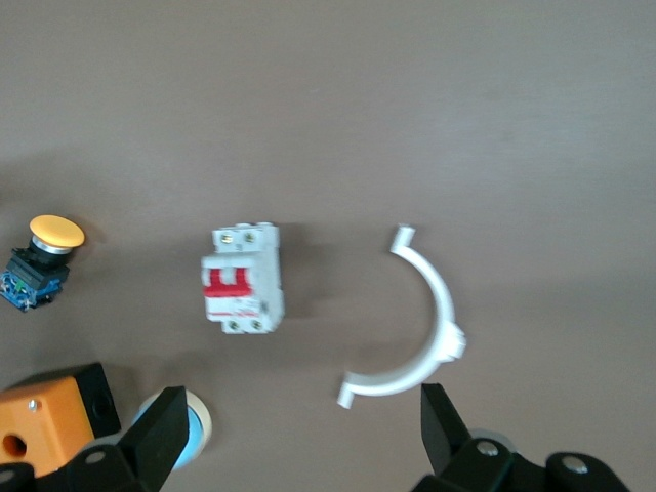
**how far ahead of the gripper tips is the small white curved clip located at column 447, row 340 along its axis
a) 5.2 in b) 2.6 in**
a) 5.2 in

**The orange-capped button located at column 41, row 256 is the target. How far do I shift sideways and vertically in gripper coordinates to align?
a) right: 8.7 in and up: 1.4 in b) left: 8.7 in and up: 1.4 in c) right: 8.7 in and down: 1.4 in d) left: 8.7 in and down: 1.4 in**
b) left: 8.7 in and up: 1.4 in

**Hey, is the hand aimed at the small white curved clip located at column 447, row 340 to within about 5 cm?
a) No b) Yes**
a) No

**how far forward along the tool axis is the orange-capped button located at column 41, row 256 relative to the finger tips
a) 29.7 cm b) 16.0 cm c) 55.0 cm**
b) 16.0 cm

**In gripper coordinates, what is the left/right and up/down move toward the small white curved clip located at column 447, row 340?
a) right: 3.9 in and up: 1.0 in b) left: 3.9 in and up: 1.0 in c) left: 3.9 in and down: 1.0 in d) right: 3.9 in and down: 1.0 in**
d) right: 3.9 in and down: 1.0 in

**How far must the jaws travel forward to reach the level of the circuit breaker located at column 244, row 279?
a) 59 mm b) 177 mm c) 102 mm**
c) 102 mm

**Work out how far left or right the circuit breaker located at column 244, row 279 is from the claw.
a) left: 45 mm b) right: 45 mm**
a) left: 45 mm

